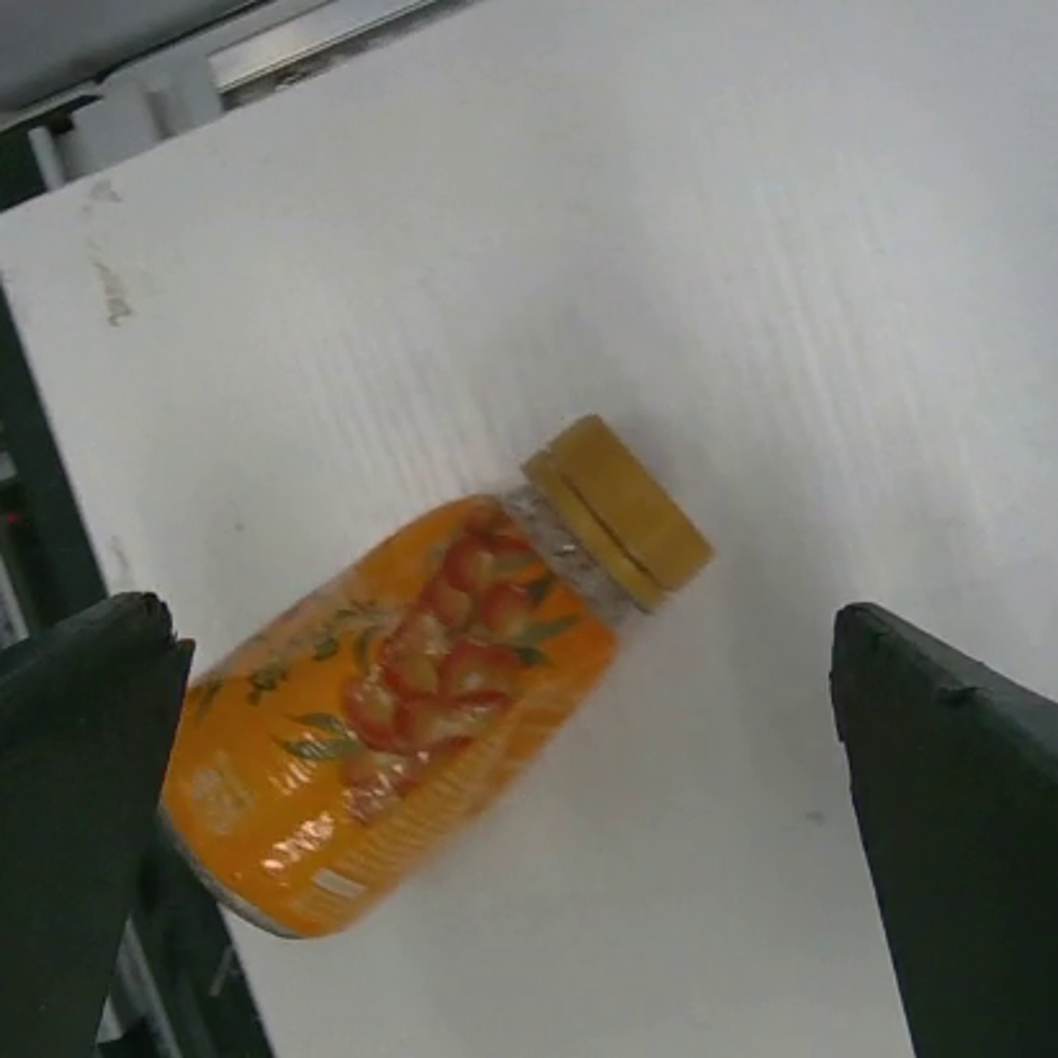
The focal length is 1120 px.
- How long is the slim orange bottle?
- 0.115 metres end to end.
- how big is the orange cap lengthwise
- Maybe 0.039 metres.
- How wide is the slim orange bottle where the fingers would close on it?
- Just about 0.051 metres.
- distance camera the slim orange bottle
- Roughly 0.207 metres.
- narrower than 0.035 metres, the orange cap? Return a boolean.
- true
